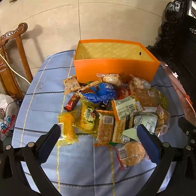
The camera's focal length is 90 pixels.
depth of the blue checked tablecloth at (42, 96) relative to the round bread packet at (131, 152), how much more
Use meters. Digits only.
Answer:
0.133
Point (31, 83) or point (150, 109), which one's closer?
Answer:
point (150, 109)
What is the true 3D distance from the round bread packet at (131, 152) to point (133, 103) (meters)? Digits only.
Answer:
0.130
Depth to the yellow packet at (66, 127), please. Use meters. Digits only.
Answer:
0.226
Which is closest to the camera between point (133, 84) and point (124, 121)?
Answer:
point (124, 121)
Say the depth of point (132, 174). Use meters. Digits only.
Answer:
0.182
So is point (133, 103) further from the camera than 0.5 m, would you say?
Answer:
No
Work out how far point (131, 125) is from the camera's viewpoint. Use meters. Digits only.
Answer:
0.230
